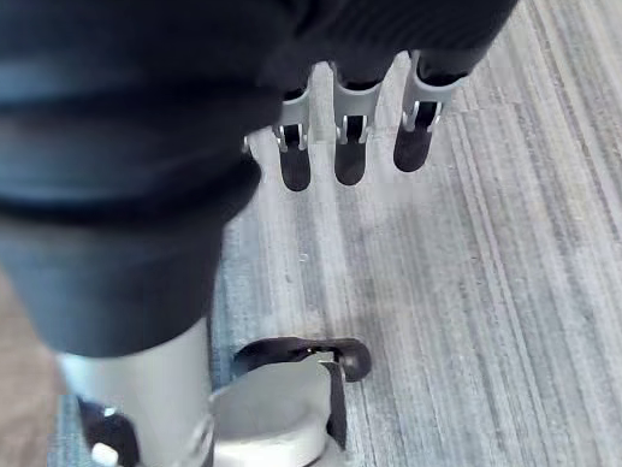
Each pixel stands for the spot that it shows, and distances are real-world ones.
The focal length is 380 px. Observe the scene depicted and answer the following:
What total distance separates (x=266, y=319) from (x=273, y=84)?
0.495 m

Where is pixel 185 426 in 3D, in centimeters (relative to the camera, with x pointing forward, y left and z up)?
(10.7, 3.7, -5.6)

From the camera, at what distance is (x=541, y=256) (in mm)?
552

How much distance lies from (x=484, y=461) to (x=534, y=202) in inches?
13.86

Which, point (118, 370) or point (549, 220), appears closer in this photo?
point (118, 370)

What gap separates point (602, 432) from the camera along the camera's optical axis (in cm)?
49.6

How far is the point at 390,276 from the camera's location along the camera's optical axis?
1.801ft

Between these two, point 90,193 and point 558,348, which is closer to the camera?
point 90,193

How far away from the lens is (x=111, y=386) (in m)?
0.081

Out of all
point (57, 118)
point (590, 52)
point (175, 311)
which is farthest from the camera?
point (590, 52)

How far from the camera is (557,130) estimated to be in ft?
1.940

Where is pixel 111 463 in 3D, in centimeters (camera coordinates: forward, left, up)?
(9.5, 5.3, -6.1)

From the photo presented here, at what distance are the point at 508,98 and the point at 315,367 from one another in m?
0.538

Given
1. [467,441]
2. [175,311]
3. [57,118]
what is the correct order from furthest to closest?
1. [467,441]
2. [175,311]
3. [57,118]

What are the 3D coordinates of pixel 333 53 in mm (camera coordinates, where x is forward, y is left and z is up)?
(76, -4, 35)

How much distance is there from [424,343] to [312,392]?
342 mm

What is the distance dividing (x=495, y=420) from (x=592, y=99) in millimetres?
479

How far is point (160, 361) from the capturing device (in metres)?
0.082

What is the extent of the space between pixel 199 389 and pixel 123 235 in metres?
0.059

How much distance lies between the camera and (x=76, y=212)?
62mm

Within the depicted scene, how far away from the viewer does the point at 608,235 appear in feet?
1.819

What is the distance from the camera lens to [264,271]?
1.818ft

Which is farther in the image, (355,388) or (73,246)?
(355,388)
